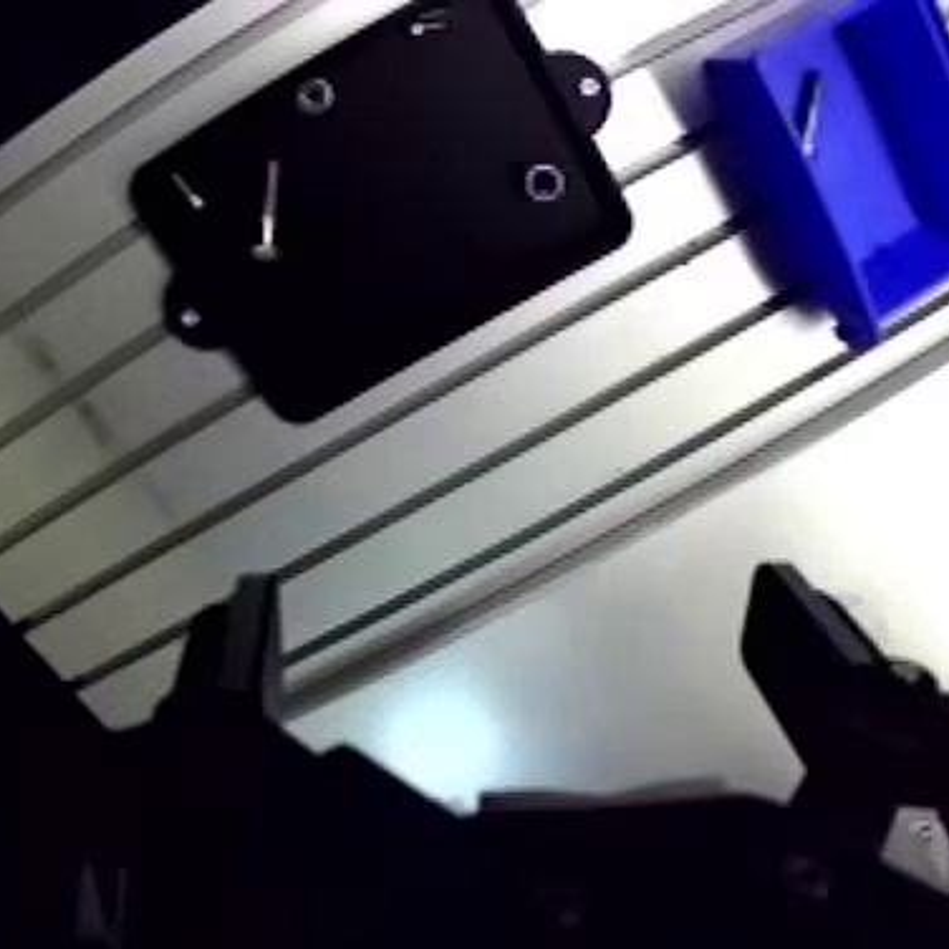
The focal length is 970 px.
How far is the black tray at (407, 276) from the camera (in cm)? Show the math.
Real span ~ 15.0 cm
Opposite edges: (300, 69), (453, 339)
Apparent span = sqrt((453 - 300)**2 + (339 - 69)**2) = 310 px
Depth = focal length * real span / apparent span = 970 * 15.0 / 310 = 46.9 cm
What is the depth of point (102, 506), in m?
0.517
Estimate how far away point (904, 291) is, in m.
0.435
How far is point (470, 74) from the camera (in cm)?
42.0
